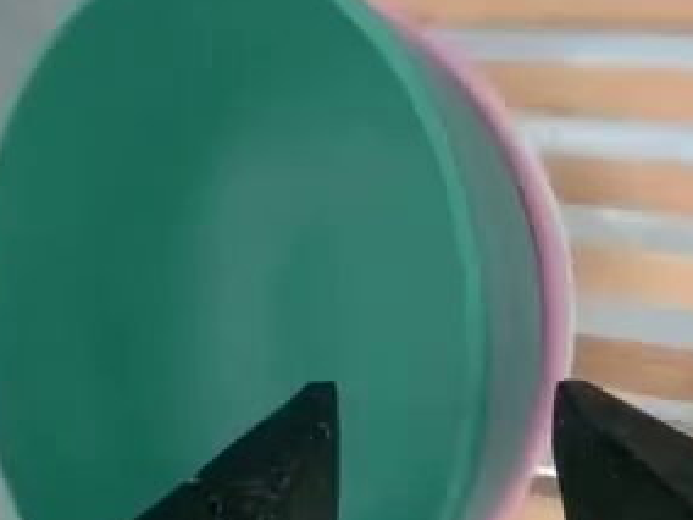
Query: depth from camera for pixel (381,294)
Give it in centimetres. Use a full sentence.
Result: The camera is separated from pixel (381,294) by 20.6 cm.
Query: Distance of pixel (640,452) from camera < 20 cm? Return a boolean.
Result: True
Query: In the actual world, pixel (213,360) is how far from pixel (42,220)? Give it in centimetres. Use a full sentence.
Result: The actual distance between pixel (213,360) and pixel (42,220) is close to 5.9 cm.
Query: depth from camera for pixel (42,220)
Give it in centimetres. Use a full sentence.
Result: Seen from the camera, pixel (42,220) lies at a depth of 21.1 cm.
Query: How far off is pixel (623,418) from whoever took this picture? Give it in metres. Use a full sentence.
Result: In camera coordinates, pixel (623,418) has a depth of 0.091 m.
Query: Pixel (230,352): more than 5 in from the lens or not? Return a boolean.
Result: True
